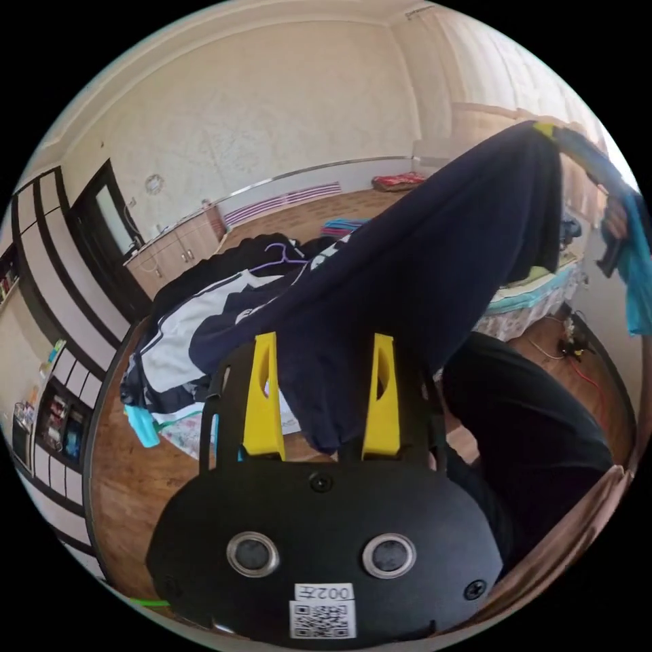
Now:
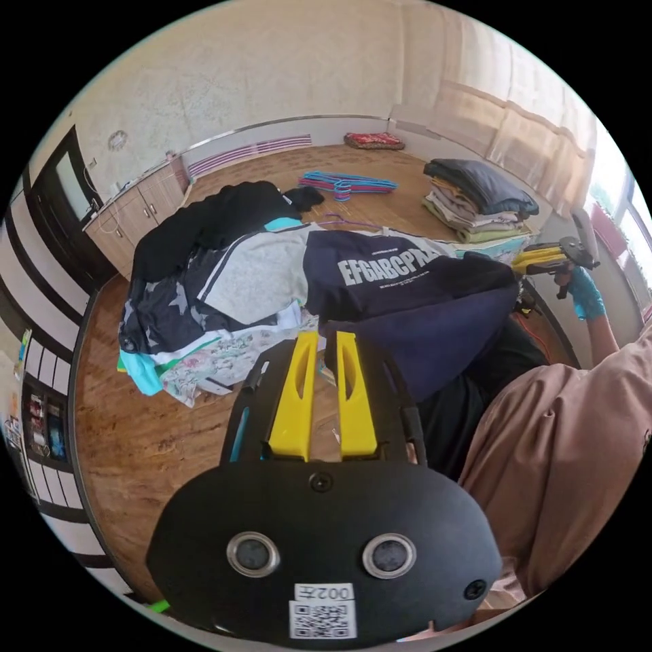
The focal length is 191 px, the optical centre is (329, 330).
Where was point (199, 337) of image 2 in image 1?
[190, 405]
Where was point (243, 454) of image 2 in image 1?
on the gripper
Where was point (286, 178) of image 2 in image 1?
[310, 228]
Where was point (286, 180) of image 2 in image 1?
[308, 231]
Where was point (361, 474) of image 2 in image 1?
on the gripper
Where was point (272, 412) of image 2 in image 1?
on the gripper
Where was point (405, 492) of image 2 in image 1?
on the gripper
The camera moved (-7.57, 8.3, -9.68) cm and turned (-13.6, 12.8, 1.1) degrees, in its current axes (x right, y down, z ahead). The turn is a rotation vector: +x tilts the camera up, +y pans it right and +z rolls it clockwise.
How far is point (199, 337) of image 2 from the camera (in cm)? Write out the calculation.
In image 1: (190, 405)
Lens distortion: too large to triangulate
Depth by eye: about 40.1 cm
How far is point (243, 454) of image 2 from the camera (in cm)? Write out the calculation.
In image 1: it moves with the camera, so can't triangulate
Depth by eye: about 5.6 cm
